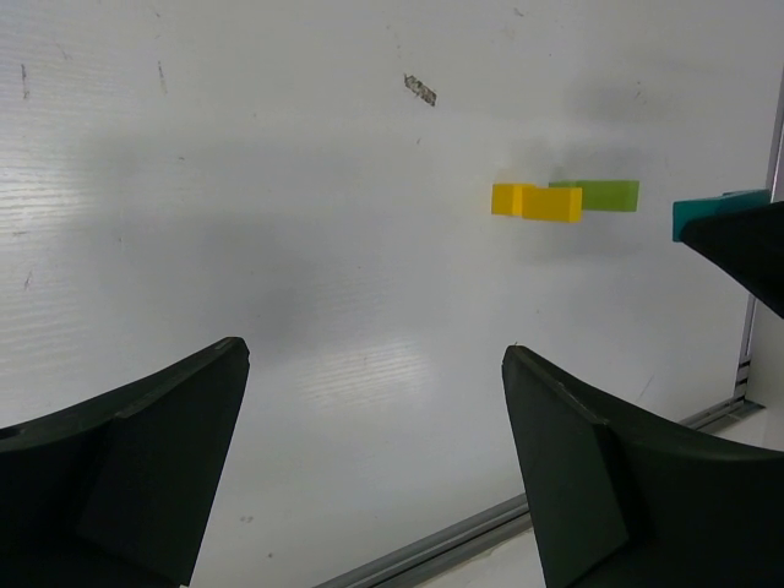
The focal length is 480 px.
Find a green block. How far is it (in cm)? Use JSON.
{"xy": [603, 195], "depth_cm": 39.8}
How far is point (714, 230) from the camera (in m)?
0.268
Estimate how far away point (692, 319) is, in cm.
60.8
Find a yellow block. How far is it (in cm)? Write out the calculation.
Position in the image: (559, 205)
Edges: (551, 188), (551, 221)
Apparent span = 221 − 188 = 33 px
Real span ≈ 2.5 cm
Depth = focal length × real span ÷ apparent span = 480 × 2.5 ÷ 33 = 36.4 cm
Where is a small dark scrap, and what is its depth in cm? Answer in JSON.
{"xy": [412, 82], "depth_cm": 34.8}
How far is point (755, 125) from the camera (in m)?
0.597
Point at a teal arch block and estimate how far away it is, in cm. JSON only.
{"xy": [728, 202], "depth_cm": 28.4}
